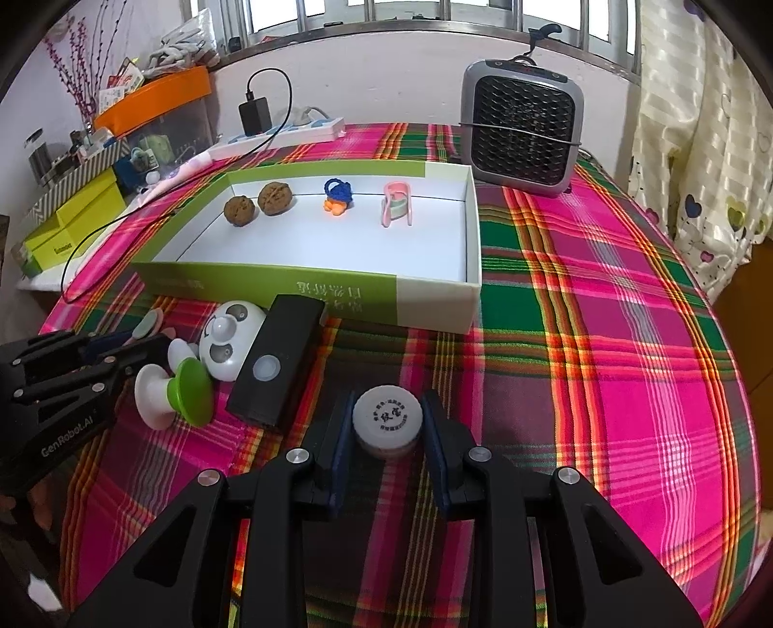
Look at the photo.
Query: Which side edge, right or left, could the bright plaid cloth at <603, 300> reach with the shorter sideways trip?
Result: right
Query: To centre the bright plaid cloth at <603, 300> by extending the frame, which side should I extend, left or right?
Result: right
